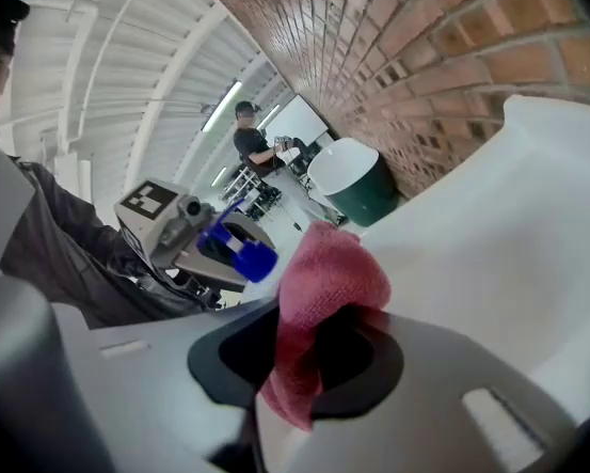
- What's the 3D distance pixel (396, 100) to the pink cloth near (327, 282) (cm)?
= 63.2
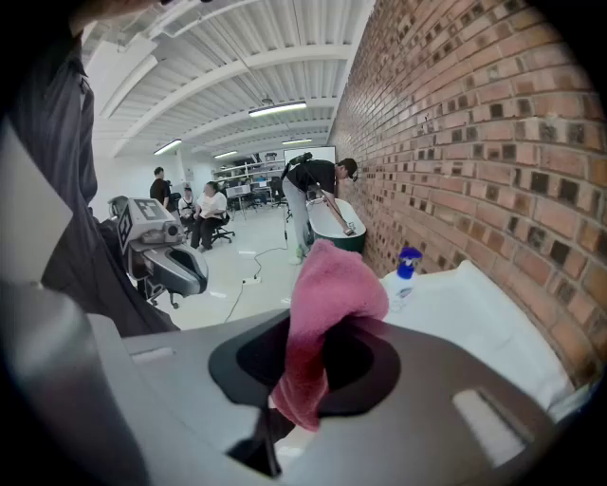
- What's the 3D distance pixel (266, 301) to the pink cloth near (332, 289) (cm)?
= 142.0
